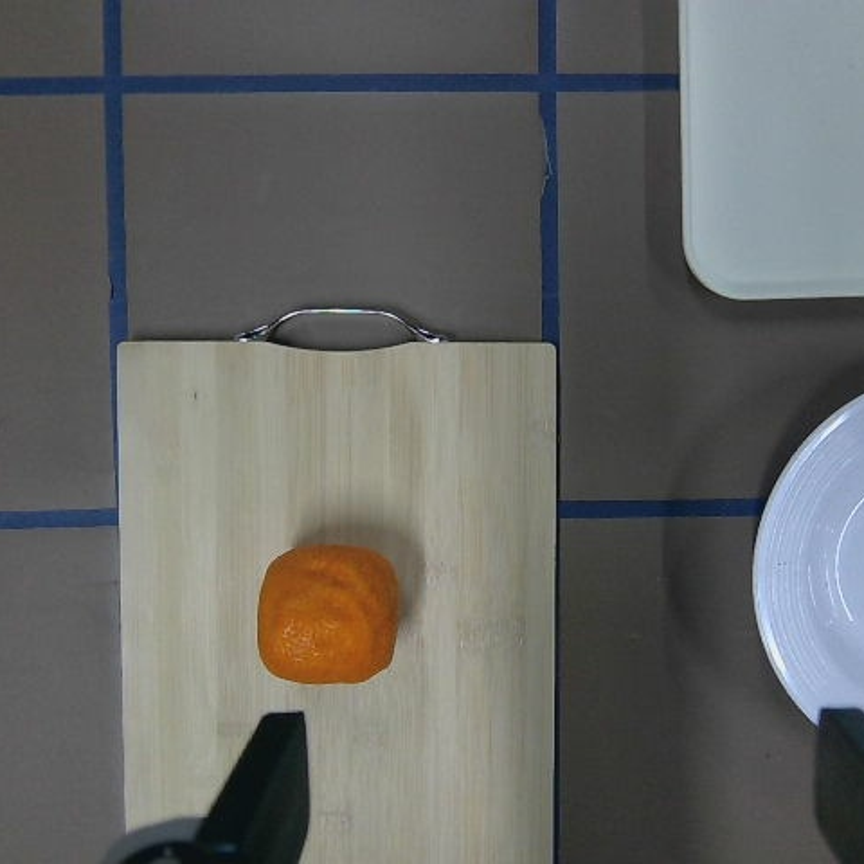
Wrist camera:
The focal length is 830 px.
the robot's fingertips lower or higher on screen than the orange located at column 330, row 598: lower
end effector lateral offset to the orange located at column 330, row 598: left 0.091 metres
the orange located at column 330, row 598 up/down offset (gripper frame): down 0.049 metres
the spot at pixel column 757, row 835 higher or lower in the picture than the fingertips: lower
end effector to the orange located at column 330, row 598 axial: 0.238 metres
